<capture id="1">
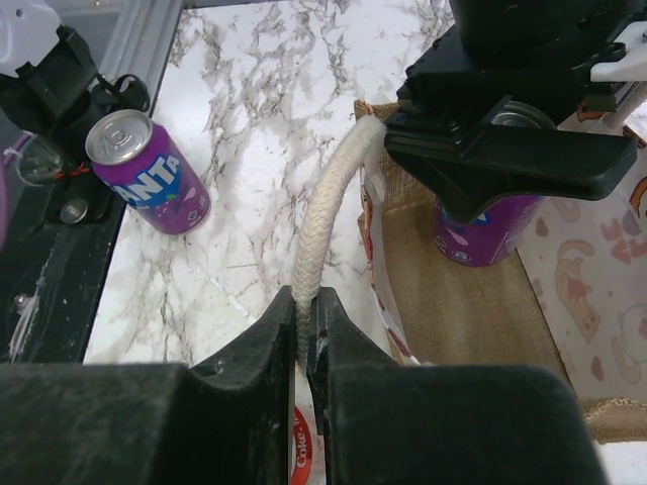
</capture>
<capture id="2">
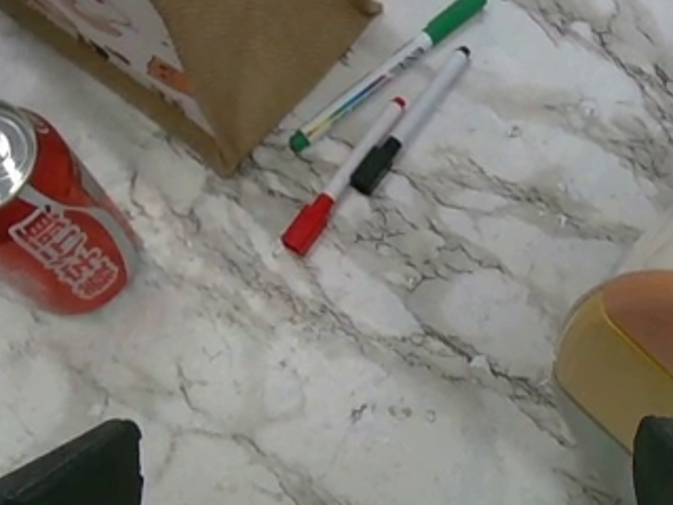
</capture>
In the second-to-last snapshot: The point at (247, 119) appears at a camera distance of 17.9 inches.
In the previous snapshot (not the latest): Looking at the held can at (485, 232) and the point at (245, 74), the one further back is the point at (245, 74).
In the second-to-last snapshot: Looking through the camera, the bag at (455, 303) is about 13.2 inches away.
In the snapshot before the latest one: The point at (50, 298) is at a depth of 15.1 inches.
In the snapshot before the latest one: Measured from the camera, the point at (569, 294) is 11.5 inches away.
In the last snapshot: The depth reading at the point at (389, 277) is 17.2 inches.
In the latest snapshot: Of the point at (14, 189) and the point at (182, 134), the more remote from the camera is the point at (182, 134).
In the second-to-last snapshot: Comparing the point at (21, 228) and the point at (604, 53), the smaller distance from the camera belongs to the point at (604, 53).
